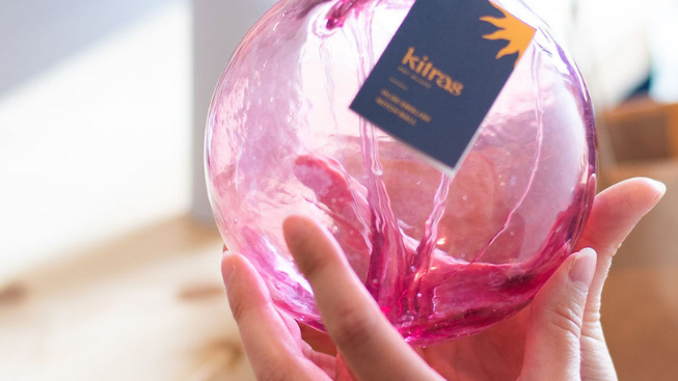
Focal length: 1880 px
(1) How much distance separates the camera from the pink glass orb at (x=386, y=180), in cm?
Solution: 72.4 centimetres
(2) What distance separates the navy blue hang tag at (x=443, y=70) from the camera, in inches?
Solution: 27.6 inches
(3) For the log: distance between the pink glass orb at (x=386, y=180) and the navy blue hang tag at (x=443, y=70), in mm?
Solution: 52 millimetres
